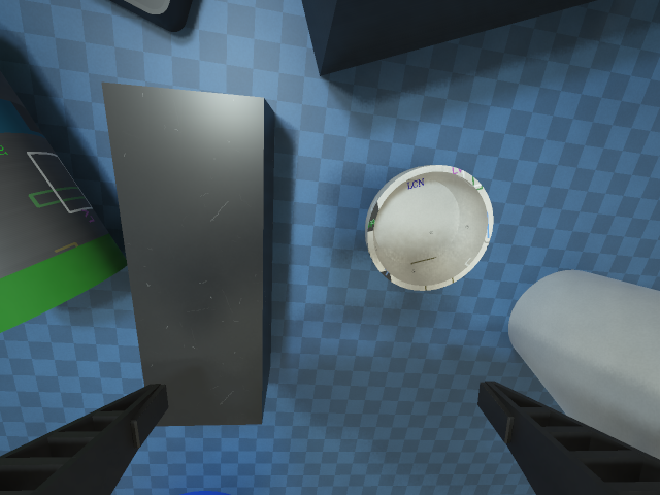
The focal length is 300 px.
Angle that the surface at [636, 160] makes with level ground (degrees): 0
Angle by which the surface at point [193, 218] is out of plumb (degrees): 90
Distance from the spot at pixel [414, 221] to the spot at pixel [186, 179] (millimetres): 105
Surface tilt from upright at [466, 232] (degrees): 22
